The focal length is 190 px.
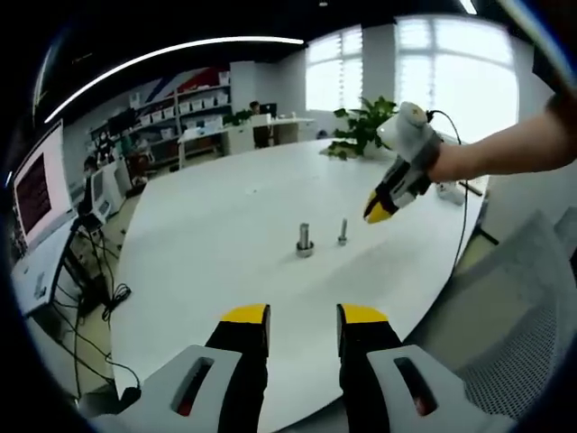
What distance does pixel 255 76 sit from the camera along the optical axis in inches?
166.76

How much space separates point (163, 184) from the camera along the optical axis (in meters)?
0.771

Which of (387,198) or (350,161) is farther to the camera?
(350,161)

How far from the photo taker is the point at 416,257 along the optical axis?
0.360 meters

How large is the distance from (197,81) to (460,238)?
6008 millimetres

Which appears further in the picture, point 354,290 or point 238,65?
point 238,65

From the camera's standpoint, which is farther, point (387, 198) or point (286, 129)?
point (286, 129)

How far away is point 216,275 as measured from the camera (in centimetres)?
33.6

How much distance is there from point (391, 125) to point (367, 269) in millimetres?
259

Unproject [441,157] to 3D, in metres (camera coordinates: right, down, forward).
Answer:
(0.194, -0.087, 0.199)

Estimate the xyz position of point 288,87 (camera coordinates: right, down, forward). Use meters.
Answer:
(-0.329, -3.644, 4.297)

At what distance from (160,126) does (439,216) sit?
5.812 m

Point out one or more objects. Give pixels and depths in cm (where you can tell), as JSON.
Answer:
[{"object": "shelves", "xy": [180, 113], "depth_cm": 375.7}, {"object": "long ceiling light strip", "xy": [170, 49]}, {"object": "white table", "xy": [225, 225], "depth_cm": 47.0}, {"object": "windows", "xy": [433, 77]}]

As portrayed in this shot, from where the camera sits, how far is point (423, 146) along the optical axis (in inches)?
7.62

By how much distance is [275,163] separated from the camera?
88.9cm

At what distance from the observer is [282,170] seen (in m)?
0.805

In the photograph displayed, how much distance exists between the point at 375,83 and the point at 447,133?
1.351 metres

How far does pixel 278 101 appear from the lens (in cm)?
489.6
